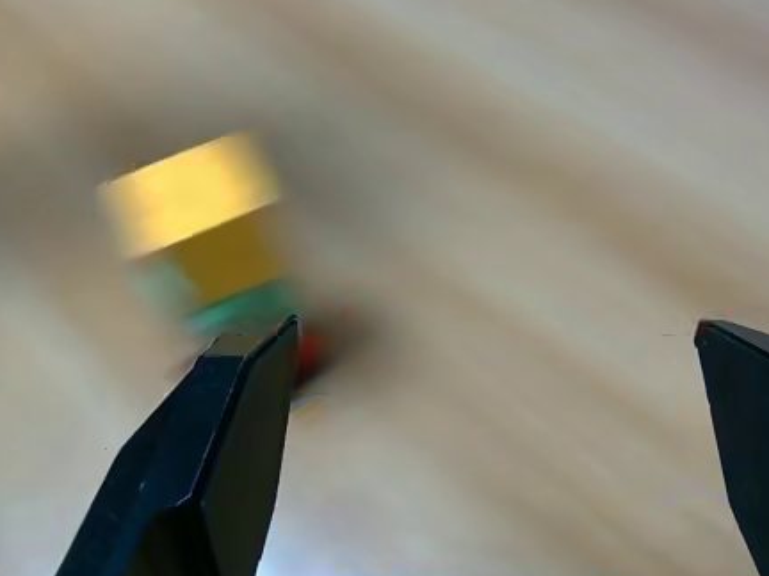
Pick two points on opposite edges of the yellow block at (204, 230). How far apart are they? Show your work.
Actual size ≈ 5.4 cm
Edges: (176, 154), (229, 296)
Size in pixels = √((229 - 176)² + (296 - 154)²) = 152 px
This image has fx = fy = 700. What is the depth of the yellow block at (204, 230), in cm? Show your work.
Depth = focal length × actual size / size in pixels = 700 × 5.4 / 152 = 24.9 cm
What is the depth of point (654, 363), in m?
0.322
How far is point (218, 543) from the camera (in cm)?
8.5
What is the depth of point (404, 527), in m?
0.284
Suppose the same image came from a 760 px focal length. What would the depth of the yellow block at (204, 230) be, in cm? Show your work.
Depth = focal length × actual size / size in pixels = 760 × 5.4 / 152 = 27.0 cm
